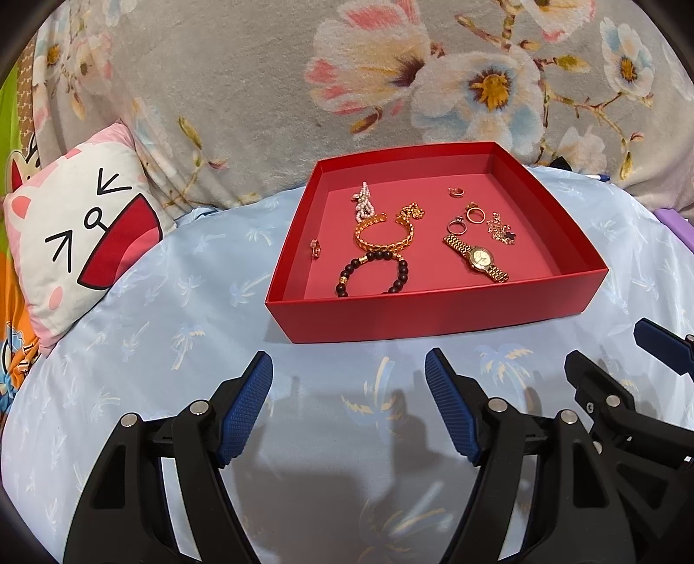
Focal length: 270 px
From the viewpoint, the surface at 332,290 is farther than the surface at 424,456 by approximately 109 millimeters.
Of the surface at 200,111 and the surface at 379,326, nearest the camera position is the surface at 379,326.
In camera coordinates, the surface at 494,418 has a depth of 64 millimeters.
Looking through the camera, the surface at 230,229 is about 341 millimeters away.
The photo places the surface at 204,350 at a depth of 198 millimeters.
